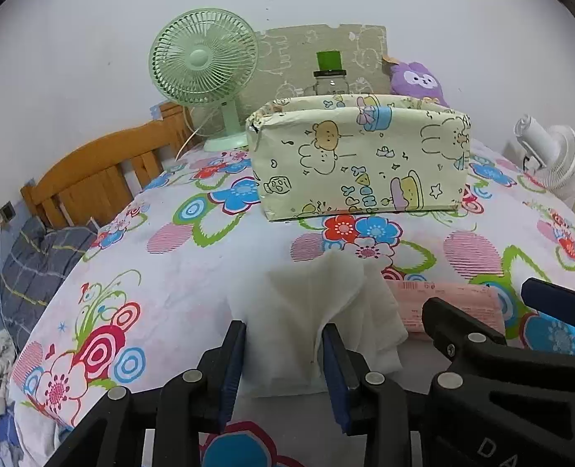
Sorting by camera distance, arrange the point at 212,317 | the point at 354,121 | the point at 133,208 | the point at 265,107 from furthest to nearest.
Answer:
the point at 133,208 → the point at 265,107 → the point at 354,121 → the point at 212,317

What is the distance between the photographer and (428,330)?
0.334 feet

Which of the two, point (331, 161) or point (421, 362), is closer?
point (421, 362)

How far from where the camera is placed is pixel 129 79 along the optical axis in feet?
1.798

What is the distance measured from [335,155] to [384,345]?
0.143 meters

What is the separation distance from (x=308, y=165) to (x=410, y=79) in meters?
0.513

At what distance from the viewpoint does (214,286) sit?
17.9 centimetres

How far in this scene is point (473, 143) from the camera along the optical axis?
41.9cm

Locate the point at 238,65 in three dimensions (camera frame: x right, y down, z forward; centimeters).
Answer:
(-8.7, -31.7, 39.6)

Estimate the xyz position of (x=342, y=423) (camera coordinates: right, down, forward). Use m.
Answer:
(0.017, 0.057, 0.060)

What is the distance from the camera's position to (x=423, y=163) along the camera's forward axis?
0.191 m

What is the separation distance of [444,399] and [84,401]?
19.4cm

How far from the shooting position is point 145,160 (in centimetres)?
67.7

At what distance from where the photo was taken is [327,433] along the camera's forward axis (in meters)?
0.087

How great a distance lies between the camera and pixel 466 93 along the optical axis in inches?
21.28

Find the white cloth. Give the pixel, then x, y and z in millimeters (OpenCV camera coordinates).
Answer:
(320,321), at (15, 39, 110)

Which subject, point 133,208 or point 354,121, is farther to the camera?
point 133,208

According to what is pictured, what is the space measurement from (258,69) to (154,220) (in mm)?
512
